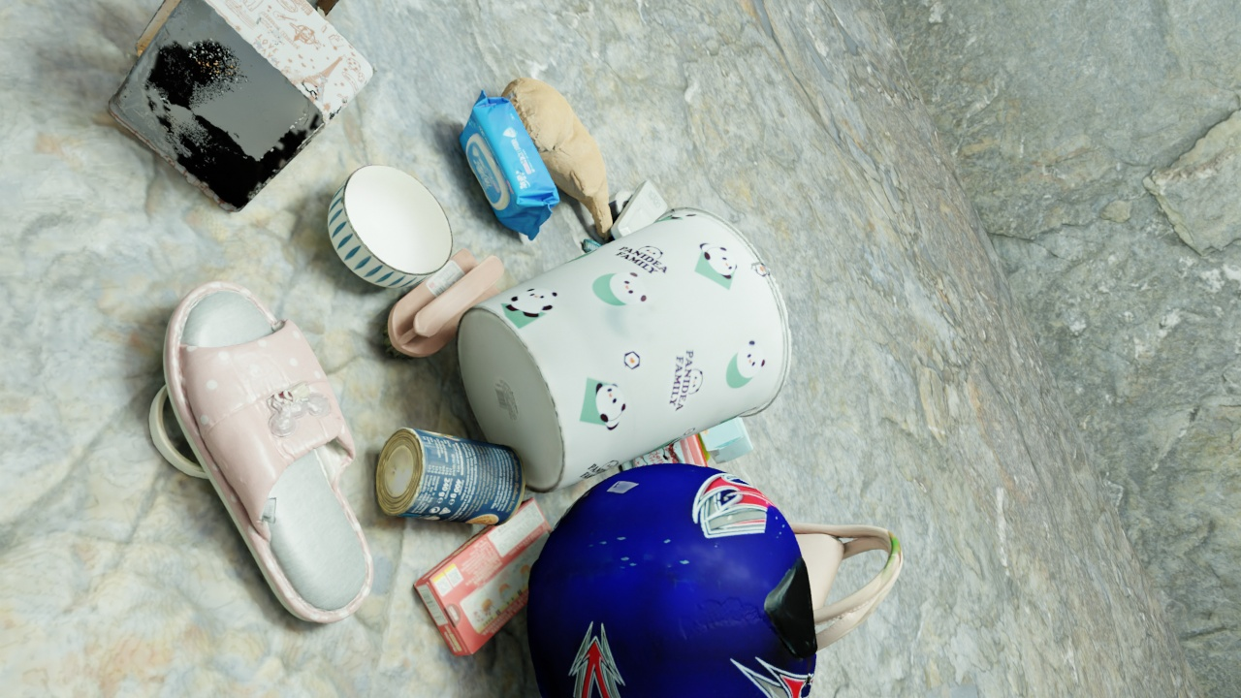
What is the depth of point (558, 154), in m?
1.04
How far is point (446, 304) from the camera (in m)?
0.82
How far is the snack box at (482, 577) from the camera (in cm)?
81.0
